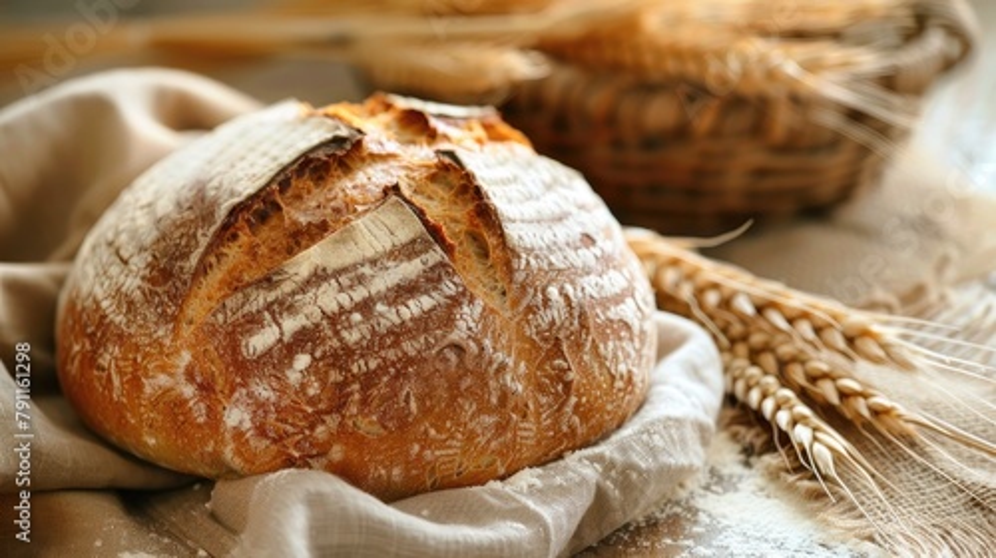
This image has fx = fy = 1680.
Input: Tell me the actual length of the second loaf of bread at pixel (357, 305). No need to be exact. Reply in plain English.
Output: In real life, the second loaf of bread at pixel (357, 305) is about 22 centimetres long.
